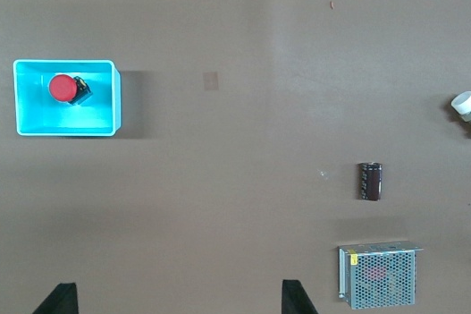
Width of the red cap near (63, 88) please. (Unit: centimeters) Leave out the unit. 4.0
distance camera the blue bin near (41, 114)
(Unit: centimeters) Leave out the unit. 57.1
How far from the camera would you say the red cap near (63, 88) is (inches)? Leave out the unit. 19.5
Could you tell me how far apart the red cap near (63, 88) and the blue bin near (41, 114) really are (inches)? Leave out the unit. 4.1
